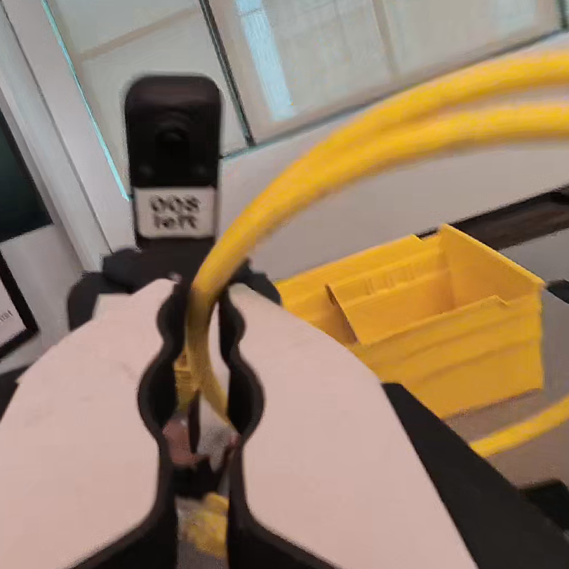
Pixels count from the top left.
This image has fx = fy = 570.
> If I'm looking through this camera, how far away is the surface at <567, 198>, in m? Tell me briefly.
That's 2.98 m.
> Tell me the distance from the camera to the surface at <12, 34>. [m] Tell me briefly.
I'd estimate 2.61 m.
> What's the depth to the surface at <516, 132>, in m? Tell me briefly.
About 0.10 m from the camera.
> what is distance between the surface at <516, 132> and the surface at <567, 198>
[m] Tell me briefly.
It comes to 3.17 m.
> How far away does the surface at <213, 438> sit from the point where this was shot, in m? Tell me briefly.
About 0.17 m from the camera.
